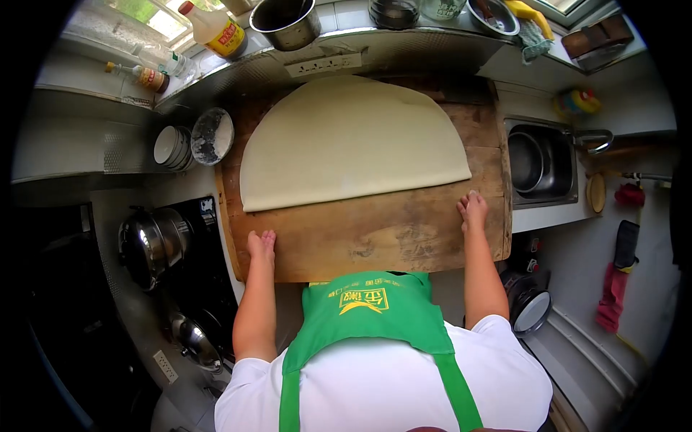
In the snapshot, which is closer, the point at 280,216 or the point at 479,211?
the point at 479,211

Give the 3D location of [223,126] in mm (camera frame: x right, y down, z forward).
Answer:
(-403, -282, 588)

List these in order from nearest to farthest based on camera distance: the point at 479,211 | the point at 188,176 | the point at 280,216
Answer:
the point at 479,211, the point at 280,216, the point at 188,176

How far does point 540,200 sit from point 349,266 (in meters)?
0.819

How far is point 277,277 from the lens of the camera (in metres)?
0.696

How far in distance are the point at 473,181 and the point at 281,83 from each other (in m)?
0.646

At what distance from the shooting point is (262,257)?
0.532 meters

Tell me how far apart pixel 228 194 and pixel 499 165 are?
2.905 ft

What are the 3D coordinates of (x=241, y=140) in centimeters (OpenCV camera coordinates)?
(-35.2, -23.9, 63.6)

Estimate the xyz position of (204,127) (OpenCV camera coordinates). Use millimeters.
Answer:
(-503, -299, 607)

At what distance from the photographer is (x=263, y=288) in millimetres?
470

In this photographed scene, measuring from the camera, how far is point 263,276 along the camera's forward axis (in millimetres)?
495

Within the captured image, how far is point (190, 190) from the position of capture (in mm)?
733

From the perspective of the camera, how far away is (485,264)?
408mm

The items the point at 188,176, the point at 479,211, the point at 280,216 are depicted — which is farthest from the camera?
the point at 188,176

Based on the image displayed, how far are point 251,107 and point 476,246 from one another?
2.473 feet

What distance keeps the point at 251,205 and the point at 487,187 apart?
0.734 metres

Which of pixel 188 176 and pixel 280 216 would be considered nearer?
pixel 280 216

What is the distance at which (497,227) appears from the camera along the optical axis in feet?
1.969

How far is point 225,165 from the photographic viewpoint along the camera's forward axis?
2.161 ft

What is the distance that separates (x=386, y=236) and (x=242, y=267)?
1.640 ft

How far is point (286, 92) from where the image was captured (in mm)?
593
